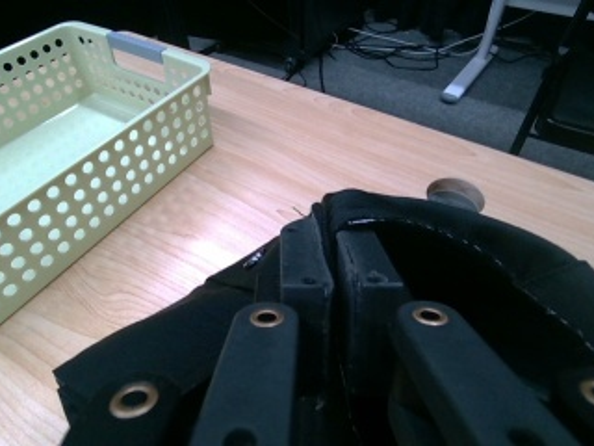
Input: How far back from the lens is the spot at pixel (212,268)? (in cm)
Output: In this image, the depth of the spot at pixel (212,268) is roughly 31.5 centimeters.
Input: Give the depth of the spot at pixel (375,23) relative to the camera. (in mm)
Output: From the viewpoint of this photo, the spot at pixel (375,23) is 2089 millimeters away.
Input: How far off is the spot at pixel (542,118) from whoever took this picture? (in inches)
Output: From the lens, the spot at pixel (542,118) is about 34.7 inches away.
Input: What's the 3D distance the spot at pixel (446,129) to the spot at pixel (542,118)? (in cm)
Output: As the crow flies, the spot at pixel (446,129) to the spot at pixel (542,118) is 63.6 centimeters.
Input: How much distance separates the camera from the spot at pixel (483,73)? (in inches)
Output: The range from the camera to the spot at pixel (483,73) is 69.2 inches.
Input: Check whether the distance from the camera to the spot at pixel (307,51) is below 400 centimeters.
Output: yes
